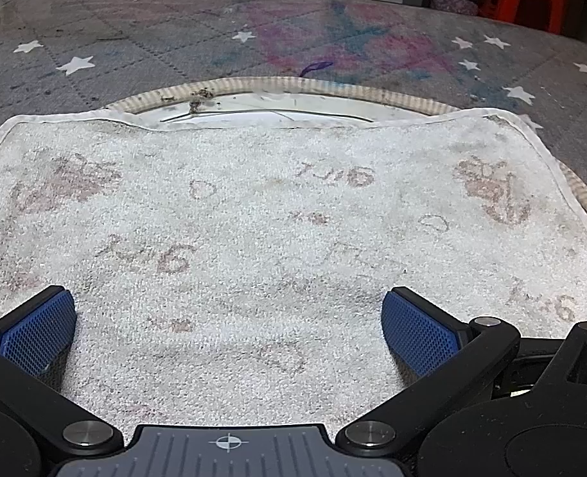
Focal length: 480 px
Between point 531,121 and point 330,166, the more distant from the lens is point 531,121.
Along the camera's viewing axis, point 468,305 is 17cm out.
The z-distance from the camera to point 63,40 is 29cm.
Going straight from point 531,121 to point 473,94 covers 4cm.
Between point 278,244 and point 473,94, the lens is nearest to point 278,244.
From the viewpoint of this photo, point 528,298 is 17cm away.
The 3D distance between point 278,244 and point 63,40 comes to 24cm.
